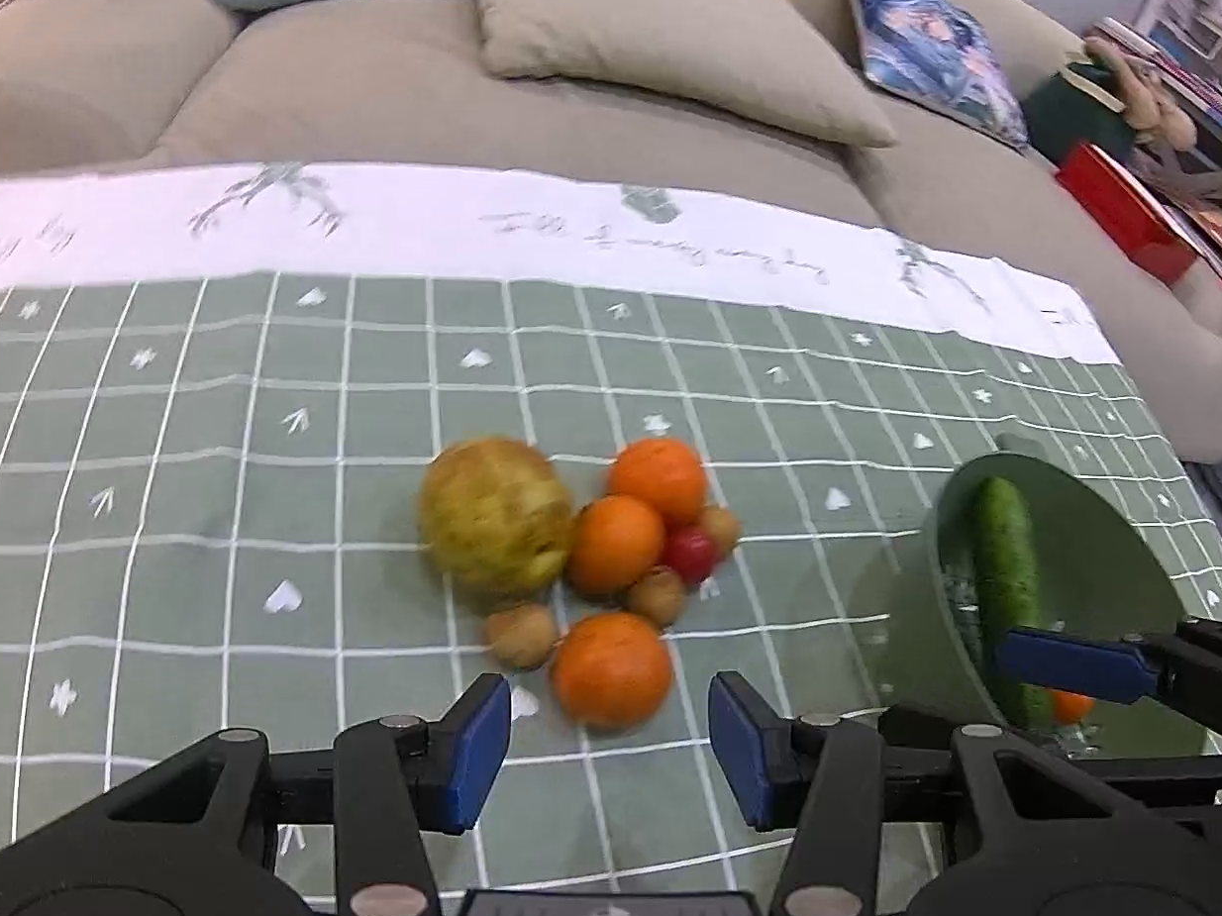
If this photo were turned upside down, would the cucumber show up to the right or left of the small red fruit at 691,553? left
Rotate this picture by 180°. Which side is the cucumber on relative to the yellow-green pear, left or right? left
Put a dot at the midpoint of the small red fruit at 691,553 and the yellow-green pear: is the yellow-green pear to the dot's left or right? left
